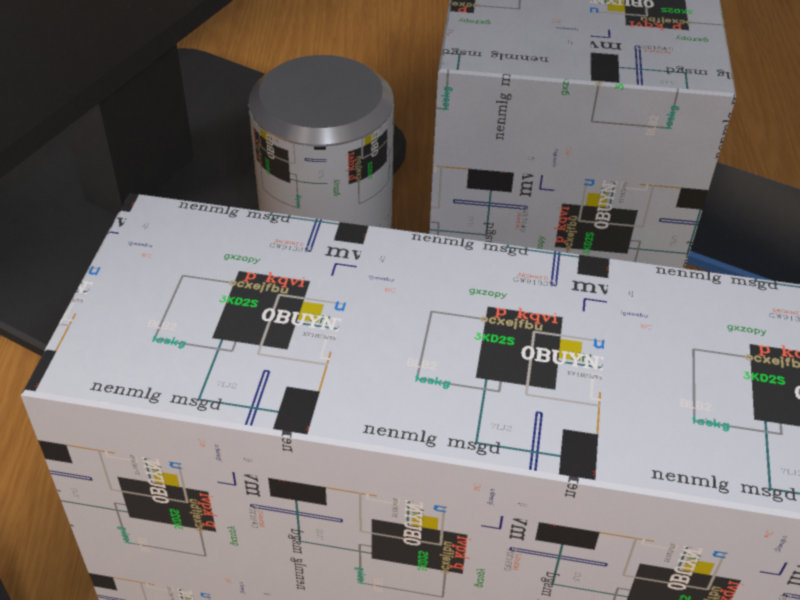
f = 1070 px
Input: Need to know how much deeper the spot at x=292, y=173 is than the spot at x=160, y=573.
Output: 141 millimetres.
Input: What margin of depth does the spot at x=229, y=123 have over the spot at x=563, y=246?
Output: 201 millimetres.
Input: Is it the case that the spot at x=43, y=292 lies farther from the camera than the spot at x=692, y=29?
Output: Yes.
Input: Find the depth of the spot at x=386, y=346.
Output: 213 millimetres.
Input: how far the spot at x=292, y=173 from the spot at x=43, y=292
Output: 165 millimetres.
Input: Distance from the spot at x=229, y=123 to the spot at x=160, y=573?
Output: 368 millimetres.
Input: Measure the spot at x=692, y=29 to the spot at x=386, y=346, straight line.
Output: 192 millimetres.
